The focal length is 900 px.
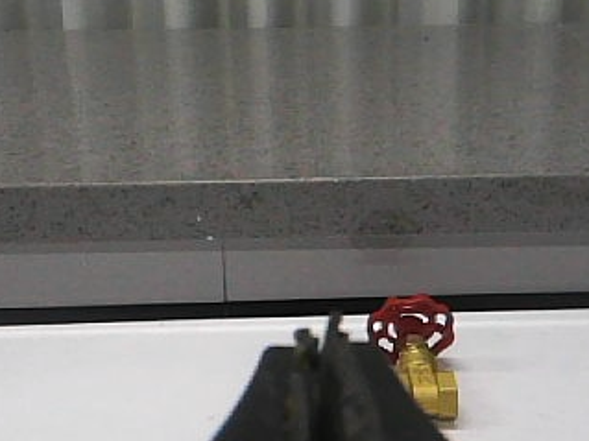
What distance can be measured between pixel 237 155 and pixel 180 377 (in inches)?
6.36

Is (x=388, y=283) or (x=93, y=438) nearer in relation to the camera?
(x=93, y=438)

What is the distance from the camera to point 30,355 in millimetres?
569

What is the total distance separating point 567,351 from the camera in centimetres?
55.4

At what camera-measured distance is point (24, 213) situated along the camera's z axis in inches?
22.60

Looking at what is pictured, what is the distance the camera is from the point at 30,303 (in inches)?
23.97

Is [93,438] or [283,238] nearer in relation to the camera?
[93,438]

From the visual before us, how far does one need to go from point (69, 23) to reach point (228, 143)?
0.596 meters

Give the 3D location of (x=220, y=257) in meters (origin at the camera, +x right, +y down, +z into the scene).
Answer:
(-0.049, 0.024, 0.597)

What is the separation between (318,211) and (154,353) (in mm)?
135

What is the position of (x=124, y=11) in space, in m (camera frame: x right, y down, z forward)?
(-0.216, -0.266, 1.154)

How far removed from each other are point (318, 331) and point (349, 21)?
632 millimetres

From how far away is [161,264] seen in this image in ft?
1.966

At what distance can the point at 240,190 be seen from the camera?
1.872 feet

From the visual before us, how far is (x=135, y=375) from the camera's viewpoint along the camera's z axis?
54.1 centimetres

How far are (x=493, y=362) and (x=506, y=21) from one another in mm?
715

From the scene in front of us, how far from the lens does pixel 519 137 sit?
2.137 feet

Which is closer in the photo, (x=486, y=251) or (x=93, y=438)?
(x=93, y=438)

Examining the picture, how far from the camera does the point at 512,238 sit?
0.591 metres

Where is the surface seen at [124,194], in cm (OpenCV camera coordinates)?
(-10.6, -1.6, 57.0)

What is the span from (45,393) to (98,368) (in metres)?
0.037
